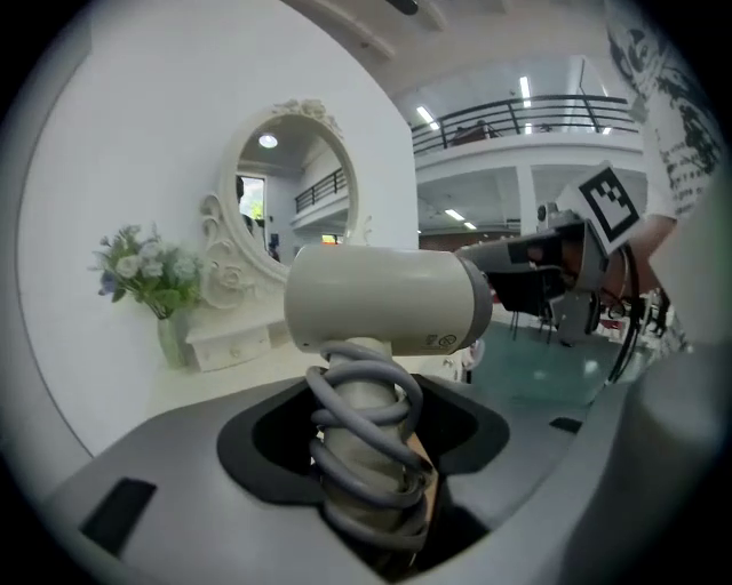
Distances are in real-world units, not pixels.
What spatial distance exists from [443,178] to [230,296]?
3.461 metres

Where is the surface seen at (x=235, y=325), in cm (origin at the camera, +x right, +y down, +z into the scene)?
(-30.5, 7.6, 34.5)

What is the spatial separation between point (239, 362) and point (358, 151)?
90.8 cm

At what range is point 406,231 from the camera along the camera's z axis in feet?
3.535

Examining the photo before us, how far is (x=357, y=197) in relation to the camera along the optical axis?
26.90 inches

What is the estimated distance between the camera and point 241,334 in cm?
33.6

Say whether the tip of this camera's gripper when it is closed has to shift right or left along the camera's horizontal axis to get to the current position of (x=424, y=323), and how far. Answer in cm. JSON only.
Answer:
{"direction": "right", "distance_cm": 2.0}

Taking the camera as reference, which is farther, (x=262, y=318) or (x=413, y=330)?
(x=262, y=318)

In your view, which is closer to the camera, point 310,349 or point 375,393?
point 375,393

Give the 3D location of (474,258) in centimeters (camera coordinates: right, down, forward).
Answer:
(10.7, -3.3, 15.3)

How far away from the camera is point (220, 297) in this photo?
37.5 cm

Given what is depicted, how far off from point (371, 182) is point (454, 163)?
264.1cm

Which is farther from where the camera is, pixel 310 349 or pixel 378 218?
pixel 378 218

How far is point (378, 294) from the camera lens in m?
0.077

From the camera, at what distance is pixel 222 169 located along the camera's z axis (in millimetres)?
321

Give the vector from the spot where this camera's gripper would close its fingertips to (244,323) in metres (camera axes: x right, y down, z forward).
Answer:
(-0.293, 0.021, 0.245)

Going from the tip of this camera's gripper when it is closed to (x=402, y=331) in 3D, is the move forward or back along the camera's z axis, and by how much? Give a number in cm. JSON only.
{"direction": "back", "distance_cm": 2.9}

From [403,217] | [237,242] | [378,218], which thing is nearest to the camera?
[237,242]

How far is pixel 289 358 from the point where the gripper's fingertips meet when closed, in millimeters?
341

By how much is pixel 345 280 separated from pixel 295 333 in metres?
0.038

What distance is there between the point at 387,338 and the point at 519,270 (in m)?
0.136

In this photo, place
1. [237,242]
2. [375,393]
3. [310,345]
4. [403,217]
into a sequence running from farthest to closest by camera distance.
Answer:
1. [403,217]
2. [237,242]
3. [310,345]
4. [375,393]

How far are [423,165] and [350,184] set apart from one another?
9.437ft

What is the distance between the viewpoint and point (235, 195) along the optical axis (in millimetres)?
363

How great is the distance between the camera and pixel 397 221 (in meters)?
0.970

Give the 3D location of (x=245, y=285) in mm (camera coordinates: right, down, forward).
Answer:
(-333, -21, 423)

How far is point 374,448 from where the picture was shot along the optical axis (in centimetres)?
5.4
